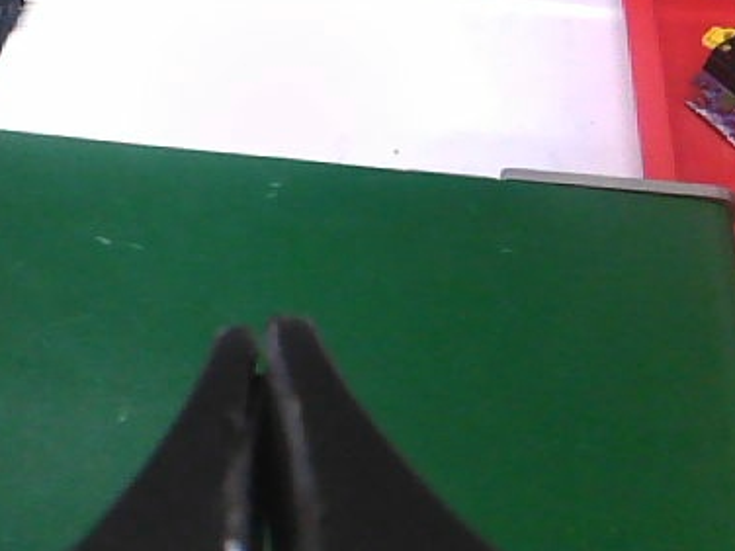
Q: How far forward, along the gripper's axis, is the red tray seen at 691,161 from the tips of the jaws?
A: 28.3 centimetres
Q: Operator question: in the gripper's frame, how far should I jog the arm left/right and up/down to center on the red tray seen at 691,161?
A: Right by 17.9 centimetres, then down by 8.2 centimetres
